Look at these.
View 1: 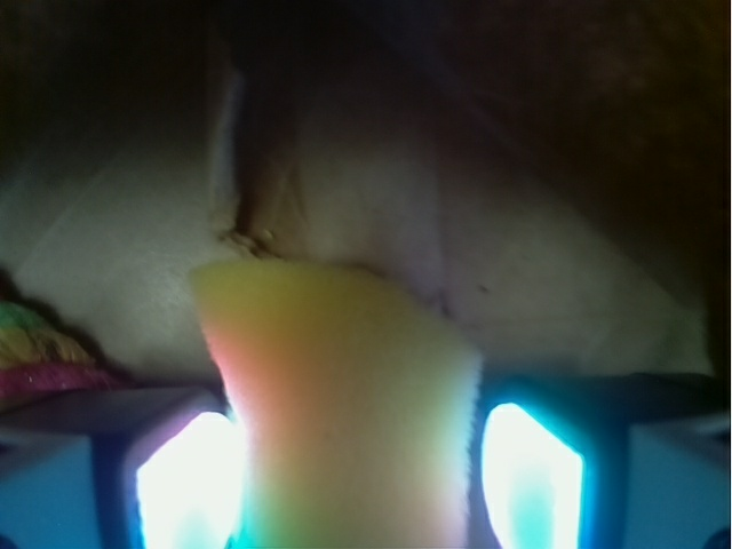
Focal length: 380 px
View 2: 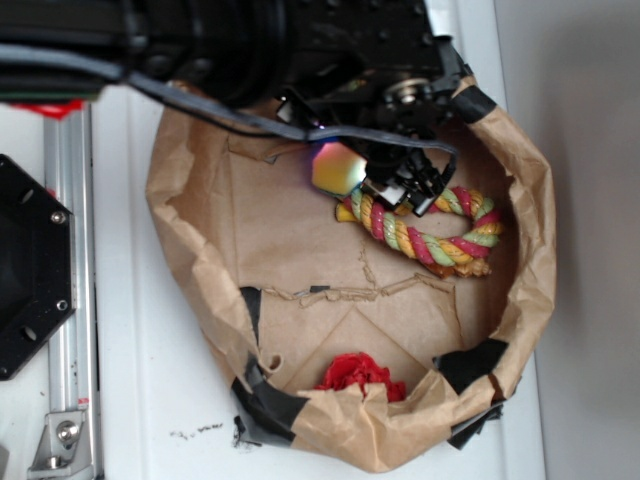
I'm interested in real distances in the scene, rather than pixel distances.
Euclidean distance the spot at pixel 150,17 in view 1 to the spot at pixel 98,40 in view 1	1 cm
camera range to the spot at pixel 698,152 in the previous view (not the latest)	8 cm
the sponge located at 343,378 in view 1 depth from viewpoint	8 cm
